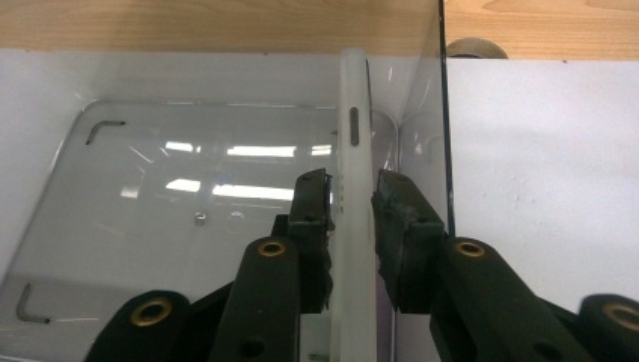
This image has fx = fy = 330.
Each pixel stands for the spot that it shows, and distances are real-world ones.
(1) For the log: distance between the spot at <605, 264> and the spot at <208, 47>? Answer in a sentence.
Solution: It's about 0.296 m.
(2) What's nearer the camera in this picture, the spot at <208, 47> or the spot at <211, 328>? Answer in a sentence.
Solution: The spot at <211, 328> is closer.
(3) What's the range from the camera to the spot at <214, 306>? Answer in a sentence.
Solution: The spot at <214, 306> sits about 0.063 m away.
